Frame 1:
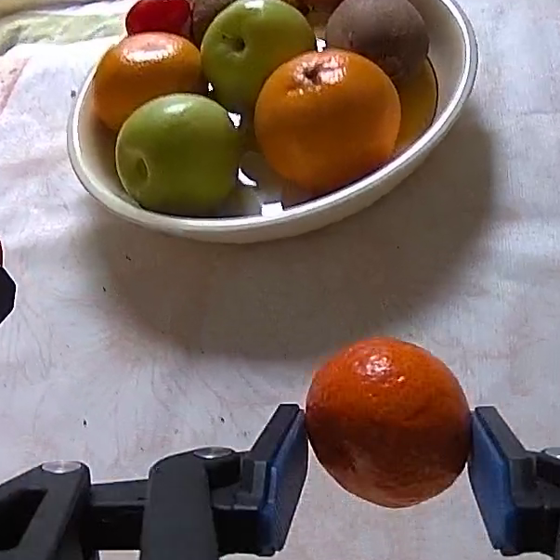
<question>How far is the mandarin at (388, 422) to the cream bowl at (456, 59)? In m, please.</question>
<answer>0.227m.</answer>
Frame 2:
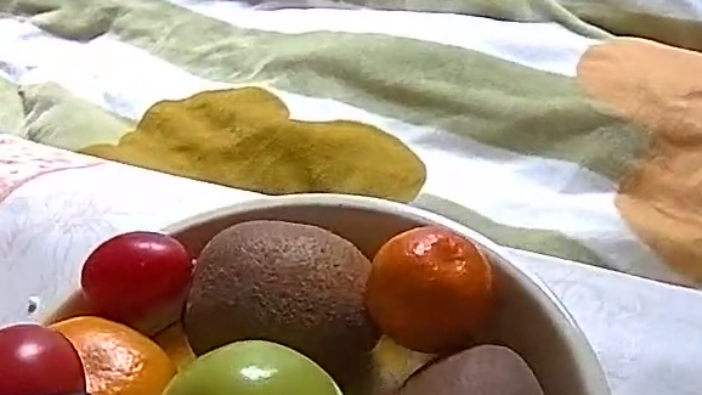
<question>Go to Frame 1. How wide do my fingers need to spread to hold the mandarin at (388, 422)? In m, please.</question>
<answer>0.033m.</answer>
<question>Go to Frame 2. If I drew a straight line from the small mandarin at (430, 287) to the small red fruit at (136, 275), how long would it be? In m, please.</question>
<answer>0.093m.</answer>
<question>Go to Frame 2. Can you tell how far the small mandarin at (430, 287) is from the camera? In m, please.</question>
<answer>0.259m.</answer>
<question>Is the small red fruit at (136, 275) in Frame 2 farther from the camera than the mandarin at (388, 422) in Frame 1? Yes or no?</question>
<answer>Yes.</answer>
